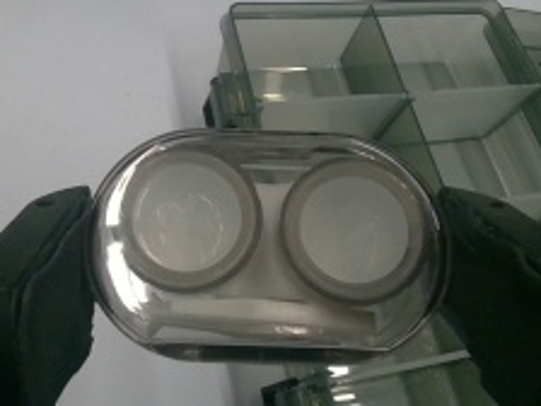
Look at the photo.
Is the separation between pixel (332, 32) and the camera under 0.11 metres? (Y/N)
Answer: N
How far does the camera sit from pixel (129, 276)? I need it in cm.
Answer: 7.6 centimetres
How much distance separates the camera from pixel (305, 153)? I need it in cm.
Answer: 8.3 centimetres
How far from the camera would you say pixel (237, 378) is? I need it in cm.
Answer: 19.2 centimetres
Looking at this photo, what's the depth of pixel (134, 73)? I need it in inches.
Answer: 9.2 inches
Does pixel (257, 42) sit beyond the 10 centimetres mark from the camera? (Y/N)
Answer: Y
